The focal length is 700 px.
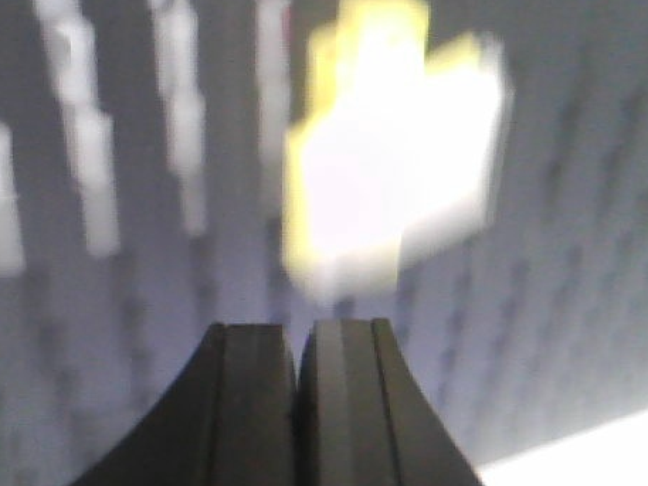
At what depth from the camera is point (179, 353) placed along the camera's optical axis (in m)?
0.164

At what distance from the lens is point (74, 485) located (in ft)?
0.231

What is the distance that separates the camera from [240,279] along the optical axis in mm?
157

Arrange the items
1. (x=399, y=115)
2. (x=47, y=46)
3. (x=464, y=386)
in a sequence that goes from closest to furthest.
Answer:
(x=47, y=46) < (x=399, y=115) < (x=464, y=386)

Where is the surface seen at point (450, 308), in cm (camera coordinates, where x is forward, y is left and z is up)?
(18.9, -3.4, -1.7)

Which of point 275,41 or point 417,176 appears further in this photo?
point 417,176

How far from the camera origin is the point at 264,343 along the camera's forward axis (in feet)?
0.323

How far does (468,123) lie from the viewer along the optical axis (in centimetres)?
15.2

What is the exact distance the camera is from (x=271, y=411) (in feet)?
0.278

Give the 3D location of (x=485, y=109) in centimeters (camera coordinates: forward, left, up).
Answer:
(15.2, -3.5, 2.9)

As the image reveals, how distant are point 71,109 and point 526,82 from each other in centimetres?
9.3

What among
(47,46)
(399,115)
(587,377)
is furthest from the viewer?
(587,377)

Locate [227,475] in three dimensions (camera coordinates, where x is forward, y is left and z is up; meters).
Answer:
(0.074, 0.010, -0.024)

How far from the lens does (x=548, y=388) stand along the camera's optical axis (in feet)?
0.771

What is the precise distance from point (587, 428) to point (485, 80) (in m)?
0.170

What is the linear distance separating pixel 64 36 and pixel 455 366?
144 millimetres

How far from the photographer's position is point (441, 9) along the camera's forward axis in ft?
0.427

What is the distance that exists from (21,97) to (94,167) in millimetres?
18

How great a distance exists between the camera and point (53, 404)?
160 millimetres

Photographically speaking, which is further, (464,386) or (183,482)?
(464,386)

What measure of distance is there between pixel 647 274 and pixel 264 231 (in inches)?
4.98

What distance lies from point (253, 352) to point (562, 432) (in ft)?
0.645

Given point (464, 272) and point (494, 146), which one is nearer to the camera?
point (494, 146)
